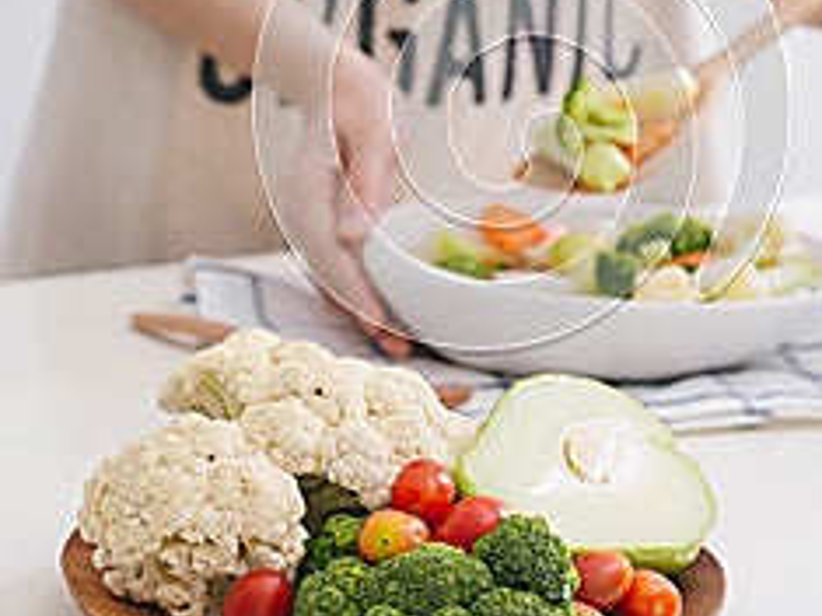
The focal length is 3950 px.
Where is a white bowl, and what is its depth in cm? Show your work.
Location: (575, 316)
Opposite edges: (376, 288), (809, 323)
Size in pixels = sqrt((809 - 376)**2 + (323 - 288)**2) = 434 px
True size ~ 22.1 cm
Distance = focal length * true size / size in pixels = 3950 * 22.1 / 434 = 201.1 cm
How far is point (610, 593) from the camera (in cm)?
164.0
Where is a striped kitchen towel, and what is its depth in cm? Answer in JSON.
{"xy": [708, 400], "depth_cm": 197.6}
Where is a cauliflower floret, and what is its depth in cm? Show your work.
Location: (323, 411)
Opposite edges: (180, 369), (459, 449)
Size in pixels = sqrt((459 - 180)**2 + (449 - 369)**2) = 290 px
True size ~ 12.6 cm
Distance = focal length * true size / size in pixels = 3950 * 12.6 / 290 = 171.6 cm
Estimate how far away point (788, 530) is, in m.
1.825
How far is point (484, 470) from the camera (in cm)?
169.1
